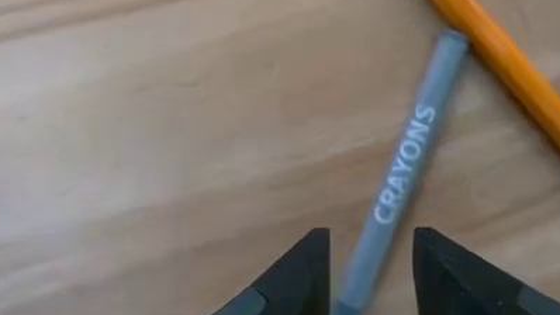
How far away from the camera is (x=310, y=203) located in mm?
124

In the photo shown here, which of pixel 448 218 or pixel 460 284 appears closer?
pixel 460 284

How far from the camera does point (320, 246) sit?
0.09m

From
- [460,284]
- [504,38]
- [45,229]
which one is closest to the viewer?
[460,284]

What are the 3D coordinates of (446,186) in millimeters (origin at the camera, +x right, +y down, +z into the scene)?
(45, 8, 119)

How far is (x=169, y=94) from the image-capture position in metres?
0.13

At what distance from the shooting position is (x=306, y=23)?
0.12m

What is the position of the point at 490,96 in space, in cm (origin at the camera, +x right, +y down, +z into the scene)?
(5.6, -1.6, 11.6)

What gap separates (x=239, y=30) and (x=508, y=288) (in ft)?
0.29

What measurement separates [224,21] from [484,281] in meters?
0.09

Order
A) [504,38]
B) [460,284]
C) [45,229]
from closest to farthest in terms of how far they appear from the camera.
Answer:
[460,284] < [504,38] < [45,229]

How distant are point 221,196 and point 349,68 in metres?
0.05

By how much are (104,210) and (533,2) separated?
0.420ft

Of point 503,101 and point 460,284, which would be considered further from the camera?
point 503,101

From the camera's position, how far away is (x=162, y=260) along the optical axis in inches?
5.11

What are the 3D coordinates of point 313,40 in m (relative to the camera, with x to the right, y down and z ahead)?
(0.009, -0.031, 0.121)

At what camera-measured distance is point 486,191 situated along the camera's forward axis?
11.8cm

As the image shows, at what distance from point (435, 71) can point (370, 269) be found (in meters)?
0.06

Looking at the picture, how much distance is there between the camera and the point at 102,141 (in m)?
0.13

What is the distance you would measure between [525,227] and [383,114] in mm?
50

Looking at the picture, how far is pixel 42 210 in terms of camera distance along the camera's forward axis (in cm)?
13.2

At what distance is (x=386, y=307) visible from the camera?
0.12m

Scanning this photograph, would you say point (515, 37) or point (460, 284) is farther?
point (515, 37)
